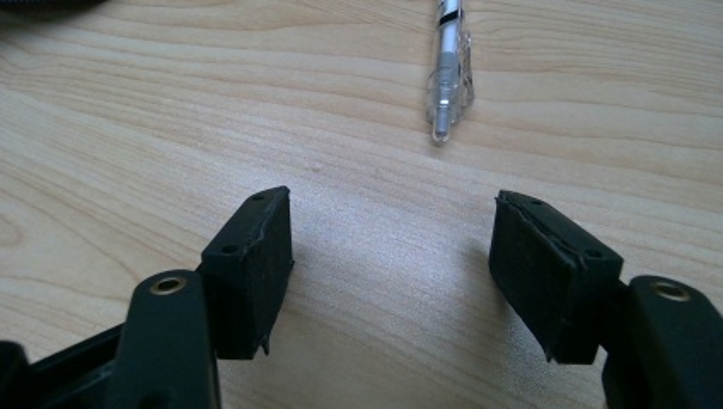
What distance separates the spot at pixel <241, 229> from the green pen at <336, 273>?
I can't answer that: there isn't a green pen in the photo.
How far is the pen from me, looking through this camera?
I'd say 13.2 cm.
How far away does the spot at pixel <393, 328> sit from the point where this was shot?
Depth: 9.8 cm.
